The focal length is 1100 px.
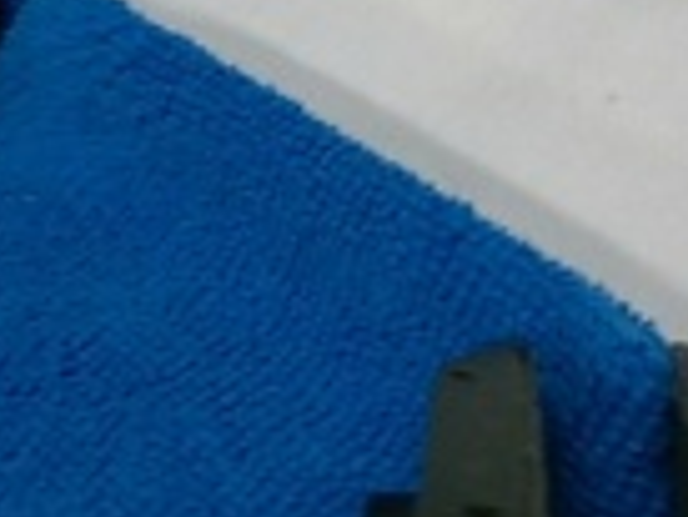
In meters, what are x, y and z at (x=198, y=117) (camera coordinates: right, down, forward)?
(-0.017, -0.017, 0.143)

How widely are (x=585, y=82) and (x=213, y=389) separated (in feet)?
0.21

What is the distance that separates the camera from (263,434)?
0.11 meters

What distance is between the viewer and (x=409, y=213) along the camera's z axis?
0.12m

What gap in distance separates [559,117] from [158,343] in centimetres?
5.8

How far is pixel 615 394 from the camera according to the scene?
0.09m

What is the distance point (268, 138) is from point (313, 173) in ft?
0.03

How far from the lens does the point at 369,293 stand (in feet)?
0.37

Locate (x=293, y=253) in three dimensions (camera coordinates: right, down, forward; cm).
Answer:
(-0.5, 0.0, 12.2)

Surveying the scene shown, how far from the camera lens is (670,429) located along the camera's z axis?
88 millimetres

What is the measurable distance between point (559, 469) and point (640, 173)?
2.10 inches

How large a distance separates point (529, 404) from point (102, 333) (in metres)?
0.06

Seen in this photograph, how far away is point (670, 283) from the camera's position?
0.403 feet

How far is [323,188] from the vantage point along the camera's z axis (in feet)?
0.41

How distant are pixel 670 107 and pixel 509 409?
0.07 meters

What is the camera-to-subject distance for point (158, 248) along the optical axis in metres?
0.13

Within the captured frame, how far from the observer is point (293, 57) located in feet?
0.55

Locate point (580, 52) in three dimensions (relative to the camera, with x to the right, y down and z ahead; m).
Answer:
(0.032, -0.027, 0.146)
